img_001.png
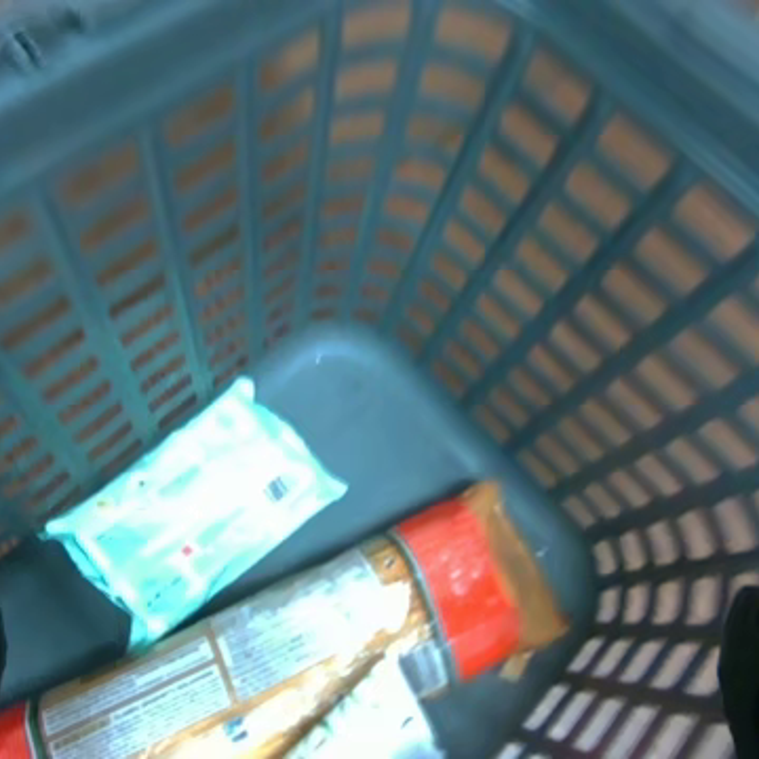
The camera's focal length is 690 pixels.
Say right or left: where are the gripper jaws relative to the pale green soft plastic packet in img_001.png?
right
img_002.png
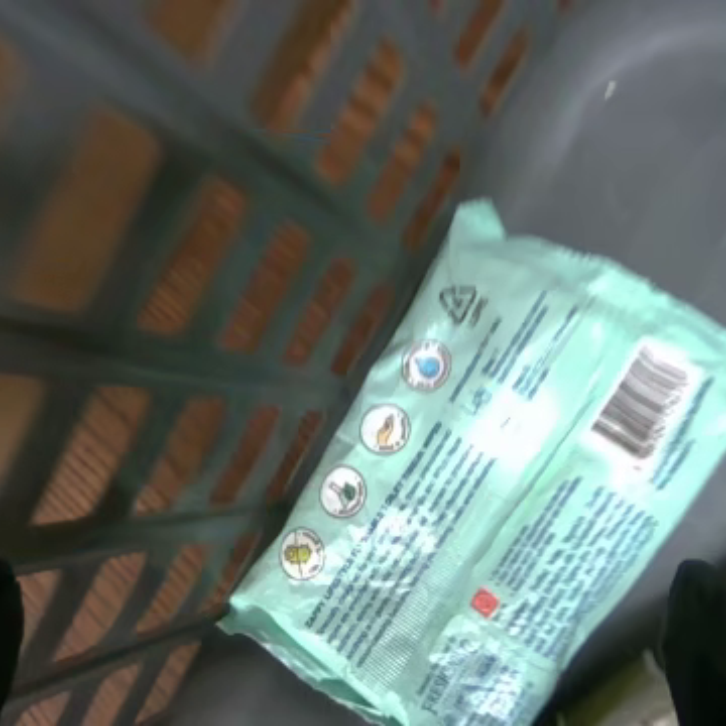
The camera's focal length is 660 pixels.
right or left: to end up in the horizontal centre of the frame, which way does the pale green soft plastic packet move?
left
